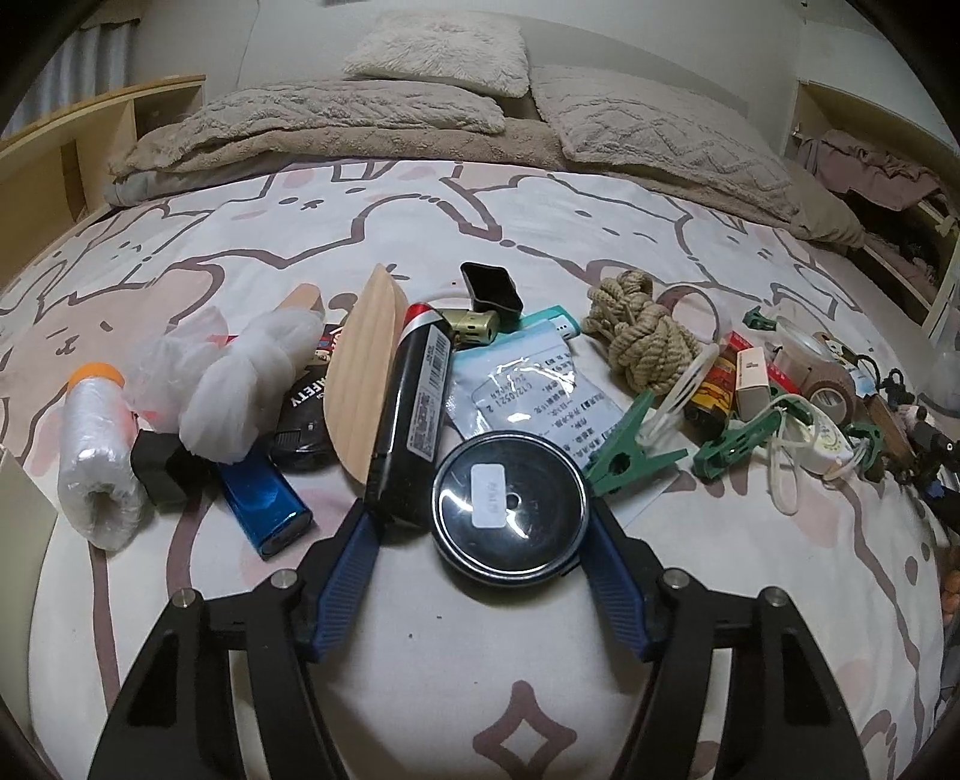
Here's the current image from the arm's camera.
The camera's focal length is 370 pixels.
> In this picture, how far from the camera is the bedspread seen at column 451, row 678?
0.080 metres
> Judging by the image, how wide do you think the black lighter seen at column 408, row 434 is?
0.019 metres
